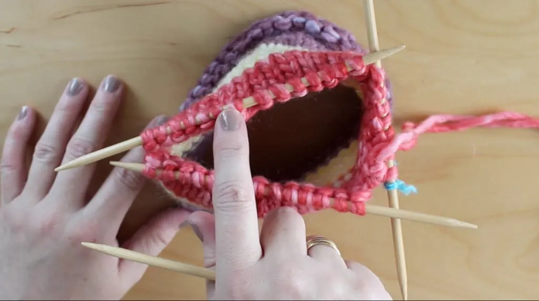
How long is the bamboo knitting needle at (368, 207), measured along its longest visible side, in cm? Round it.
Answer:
I'd guess 17cm.
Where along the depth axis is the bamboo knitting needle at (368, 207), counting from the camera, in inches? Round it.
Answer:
That's 12in.
